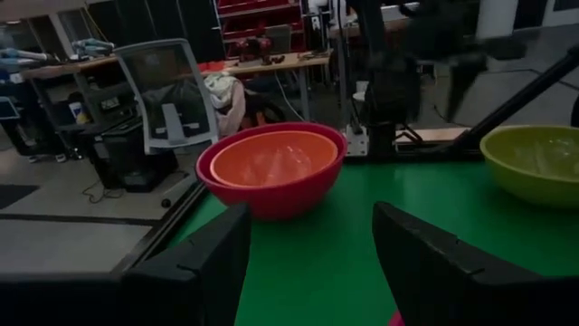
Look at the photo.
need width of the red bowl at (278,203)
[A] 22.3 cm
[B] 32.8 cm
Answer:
[A]
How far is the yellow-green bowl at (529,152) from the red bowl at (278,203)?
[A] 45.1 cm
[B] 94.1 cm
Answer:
[A]
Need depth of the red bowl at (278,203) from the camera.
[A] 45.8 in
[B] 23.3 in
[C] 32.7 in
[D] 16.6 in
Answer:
[D]
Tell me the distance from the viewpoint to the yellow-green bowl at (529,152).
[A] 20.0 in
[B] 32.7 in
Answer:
[A]
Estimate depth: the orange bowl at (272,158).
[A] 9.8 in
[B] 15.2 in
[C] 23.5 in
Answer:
[C]
